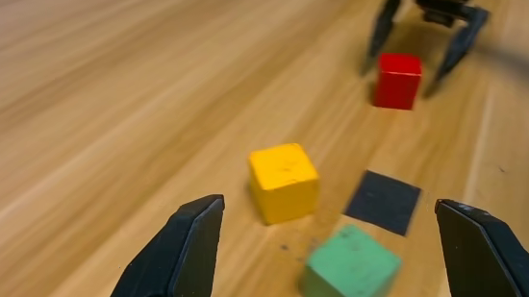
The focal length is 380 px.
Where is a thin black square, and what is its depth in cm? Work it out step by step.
Position in the image: (383, 201)
Opposite edges: (356, 192), (412, 212)
Size in pixels = sqrt((412 - 356)^2 + (212 - 192)^2) = 59 px
Physical size: about 4.6 cm
Distance from the camera = focal length * physical size / size in pixels = 380 * 4.6 / 59 = 29.6 cm
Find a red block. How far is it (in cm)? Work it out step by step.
Position in the image: (399, 75)
Opposite edges: (395, 107), (401, 54)
Size in pixels = sqrt((401 - 395)^2 + (107 - 54)^2) = 53 px
Physical size: about 5.4 cm
Distance from the camera = focal length * physical size / size in pixels = 380 * 5.4 / 53 = 38.7 cm
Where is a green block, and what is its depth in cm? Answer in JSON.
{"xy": [350, 272], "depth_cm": 20.6}
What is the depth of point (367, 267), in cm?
20.8
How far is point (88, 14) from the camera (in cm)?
53.0
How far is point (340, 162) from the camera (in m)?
0.326
